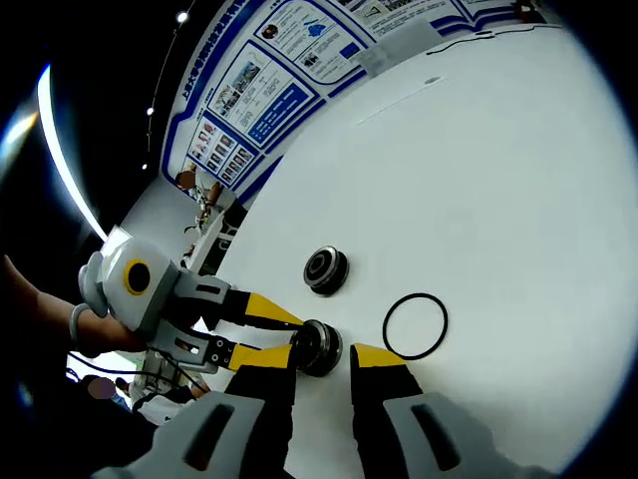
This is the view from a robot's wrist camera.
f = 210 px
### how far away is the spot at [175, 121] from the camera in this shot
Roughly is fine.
I'd estimate 225 centimetres.

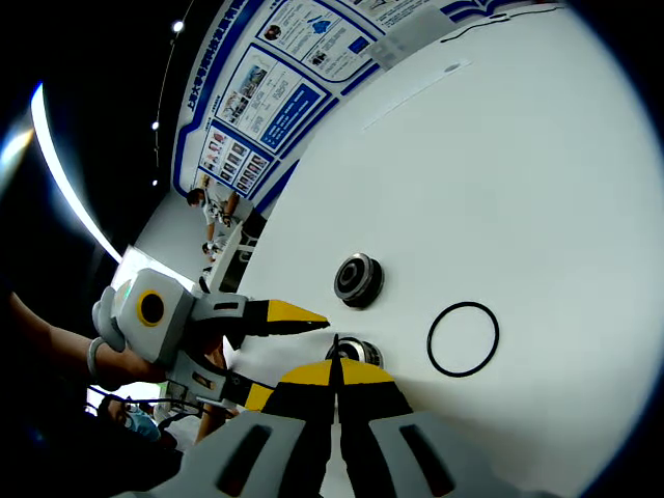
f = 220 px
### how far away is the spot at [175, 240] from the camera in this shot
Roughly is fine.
I'd estimate 343 centimetres.

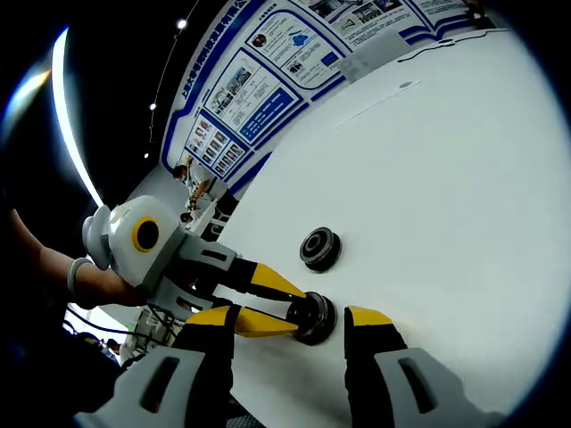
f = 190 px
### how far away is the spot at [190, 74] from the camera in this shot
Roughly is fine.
I'd estimate 186 centimetres.

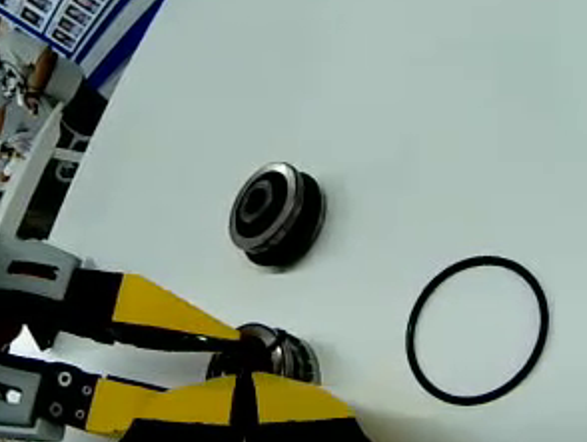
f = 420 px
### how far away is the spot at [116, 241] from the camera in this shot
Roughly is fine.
I'd estimate 34 centimetres.

